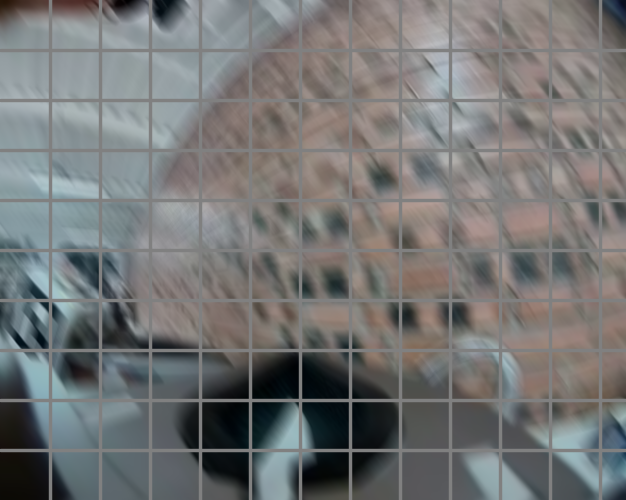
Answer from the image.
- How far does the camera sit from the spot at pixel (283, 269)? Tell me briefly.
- 41.2 centimeters from the camera.
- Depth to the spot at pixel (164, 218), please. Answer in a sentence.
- The spot at pixel (164, 218) sits about 113.4 centimeters away.
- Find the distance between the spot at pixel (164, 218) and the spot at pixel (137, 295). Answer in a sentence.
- It's about 187.2 centimeters.
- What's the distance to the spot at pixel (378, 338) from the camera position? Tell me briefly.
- Somewhere near 28.5 centimeters.
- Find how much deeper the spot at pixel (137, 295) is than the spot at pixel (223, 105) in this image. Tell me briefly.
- 115.0 centimeters farther.
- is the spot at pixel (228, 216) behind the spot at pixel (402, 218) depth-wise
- yes
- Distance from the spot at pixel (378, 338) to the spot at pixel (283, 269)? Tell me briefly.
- About 24.7 centimeters.
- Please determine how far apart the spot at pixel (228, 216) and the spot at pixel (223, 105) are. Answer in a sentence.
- It's about 73.1 centimeters.
